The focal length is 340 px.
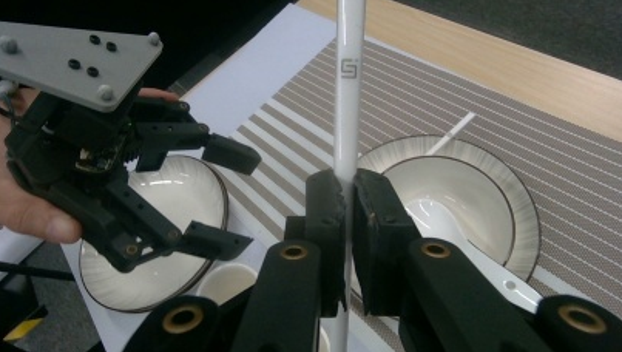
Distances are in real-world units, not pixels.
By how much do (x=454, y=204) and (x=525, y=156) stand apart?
110mm

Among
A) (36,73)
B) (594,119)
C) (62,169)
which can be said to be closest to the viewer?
(36,73)

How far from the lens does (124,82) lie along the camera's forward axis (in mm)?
152

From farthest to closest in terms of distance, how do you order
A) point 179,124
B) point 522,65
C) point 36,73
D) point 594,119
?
point 522,65, point 594,119, point 179,124, point 36,73

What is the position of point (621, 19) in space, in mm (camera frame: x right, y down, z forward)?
(1097, -554, 1174)

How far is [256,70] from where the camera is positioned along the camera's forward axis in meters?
0.51

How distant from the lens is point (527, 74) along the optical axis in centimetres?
40.7

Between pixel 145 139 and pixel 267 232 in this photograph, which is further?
pixel 267 232

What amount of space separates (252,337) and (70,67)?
14.8 cm

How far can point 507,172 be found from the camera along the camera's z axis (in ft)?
0.99

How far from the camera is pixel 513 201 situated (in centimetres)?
29.8

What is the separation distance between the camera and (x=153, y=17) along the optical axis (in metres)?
1.25

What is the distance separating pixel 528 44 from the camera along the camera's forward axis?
1.24 metres

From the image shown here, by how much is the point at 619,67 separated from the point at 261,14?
1371 millimetres

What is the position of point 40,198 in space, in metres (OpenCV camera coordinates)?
(-0.134, 0.011, 0.166)

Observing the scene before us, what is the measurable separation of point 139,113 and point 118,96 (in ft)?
0.25

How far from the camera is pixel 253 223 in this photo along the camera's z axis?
38.3 cm

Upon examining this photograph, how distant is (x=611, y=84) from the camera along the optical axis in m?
0.37

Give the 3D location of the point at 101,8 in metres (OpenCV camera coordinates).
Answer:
(-0.717, -0.573, 1.135)

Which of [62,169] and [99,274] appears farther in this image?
[99,274]

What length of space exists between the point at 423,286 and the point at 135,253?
0.15 metres

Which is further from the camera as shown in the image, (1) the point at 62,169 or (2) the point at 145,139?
(2) the point at 145,139

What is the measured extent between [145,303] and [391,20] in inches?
19.79
